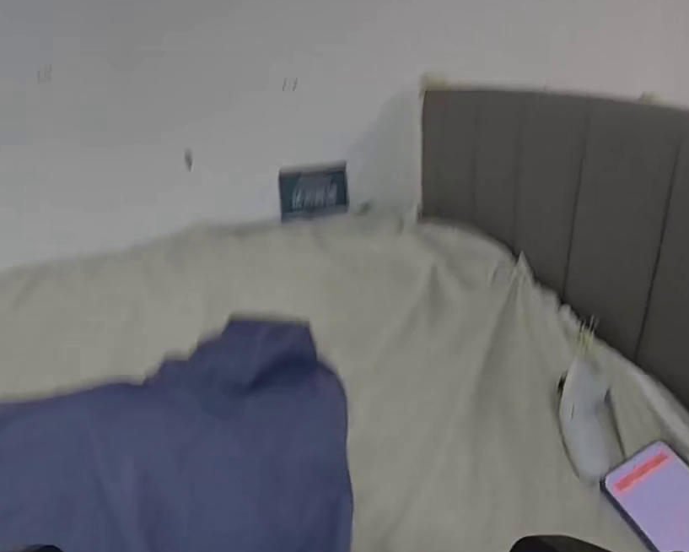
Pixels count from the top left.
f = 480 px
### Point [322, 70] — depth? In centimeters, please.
About 114.3 cm

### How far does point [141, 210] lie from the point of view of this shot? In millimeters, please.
About 1161 mm

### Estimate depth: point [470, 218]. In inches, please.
About 35.8 in

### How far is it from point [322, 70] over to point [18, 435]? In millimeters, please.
About 1040 mm

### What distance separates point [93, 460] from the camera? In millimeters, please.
About 410 mm

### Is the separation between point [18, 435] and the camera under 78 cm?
Yes

